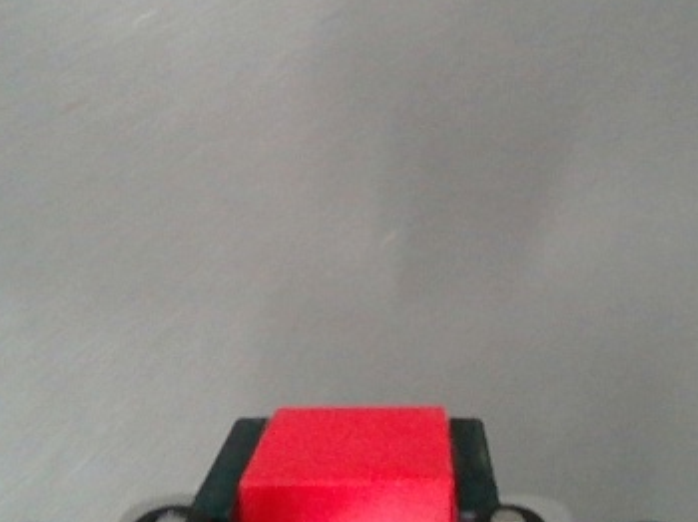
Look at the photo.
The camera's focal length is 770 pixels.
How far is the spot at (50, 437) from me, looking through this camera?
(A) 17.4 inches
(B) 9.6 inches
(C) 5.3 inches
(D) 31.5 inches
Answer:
B
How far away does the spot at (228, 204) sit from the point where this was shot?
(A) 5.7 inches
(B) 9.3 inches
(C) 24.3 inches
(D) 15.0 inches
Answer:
B
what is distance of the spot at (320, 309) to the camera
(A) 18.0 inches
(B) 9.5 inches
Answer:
B
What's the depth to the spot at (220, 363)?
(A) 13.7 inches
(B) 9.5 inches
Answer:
B
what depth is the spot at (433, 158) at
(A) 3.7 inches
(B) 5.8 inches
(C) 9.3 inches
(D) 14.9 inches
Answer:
C
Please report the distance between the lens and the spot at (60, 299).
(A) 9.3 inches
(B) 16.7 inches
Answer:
A
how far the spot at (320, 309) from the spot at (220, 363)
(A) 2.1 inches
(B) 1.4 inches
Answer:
B
